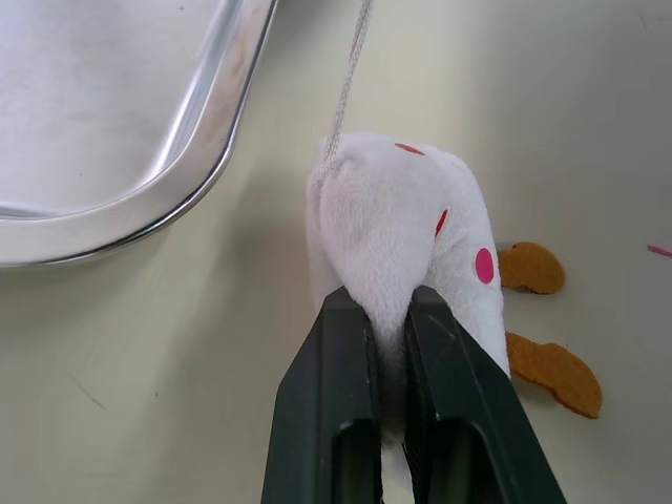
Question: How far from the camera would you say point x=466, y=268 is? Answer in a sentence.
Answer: In camera coordinates, point x=466, y=268 has a depth of 101 millimetres.

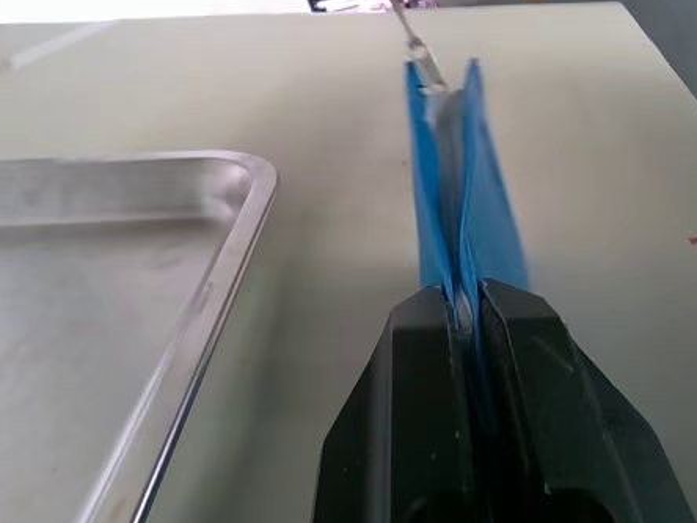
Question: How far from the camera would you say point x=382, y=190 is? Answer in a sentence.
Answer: In camera coordinates, point x=382, y=190 has a depth of 311 millimetres.

